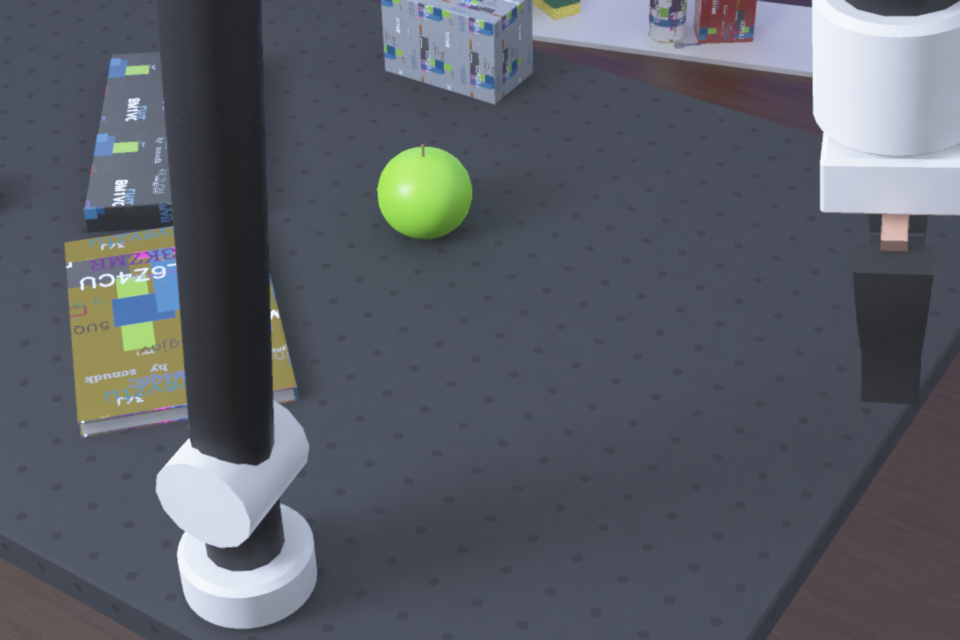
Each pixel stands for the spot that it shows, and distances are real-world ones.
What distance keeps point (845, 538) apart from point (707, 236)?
80.3cm

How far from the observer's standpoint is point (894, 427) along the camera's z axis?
1.122m

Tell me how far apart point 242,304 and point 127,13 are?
2.791 feet

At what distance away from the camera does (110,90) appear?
1450 mm

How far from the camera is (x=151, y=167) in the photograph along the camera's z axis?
1350mm

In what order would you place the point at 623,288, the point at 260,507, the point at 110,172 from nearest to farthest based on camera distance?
1. the point at 260,507
2. the point at 623,288
3. the point at 110,172

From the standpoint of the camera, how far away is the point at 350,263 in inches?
50.40

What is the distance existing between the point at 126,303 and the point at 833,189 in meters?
0.722

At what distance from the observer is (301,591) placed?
0.990 meters

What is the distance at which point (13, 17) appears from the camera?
161.4 cm

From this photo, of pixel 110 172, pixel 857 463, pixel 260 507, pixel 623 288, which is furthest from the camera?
pixel 110 172

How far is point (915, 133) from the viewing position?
0.599m

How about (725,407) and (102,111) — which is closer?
(725,407)

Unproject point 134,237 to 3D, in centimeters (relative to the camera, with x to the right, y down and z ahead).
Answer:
(-27.3, -6.5, 129.0)

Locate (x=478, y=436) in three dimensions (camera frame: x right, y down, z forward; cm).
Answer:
(-0.1, 8.0, 112.0)

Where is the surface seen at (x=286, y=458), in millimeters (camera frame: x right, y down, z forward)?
(-113, 81, 951)

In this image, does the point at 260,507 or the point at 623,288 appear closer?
the point at 260,507

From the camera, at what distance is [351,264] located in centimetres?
127.9

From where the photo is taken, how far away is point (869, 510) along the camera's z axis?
2020 millimetres

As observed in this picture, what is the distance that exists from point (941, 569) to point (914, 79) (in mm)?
1463

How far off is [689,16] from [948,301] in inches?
73.69

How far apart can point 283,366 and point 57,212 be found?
11.87 inches

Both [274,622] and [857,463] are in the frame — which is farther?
[857,463]
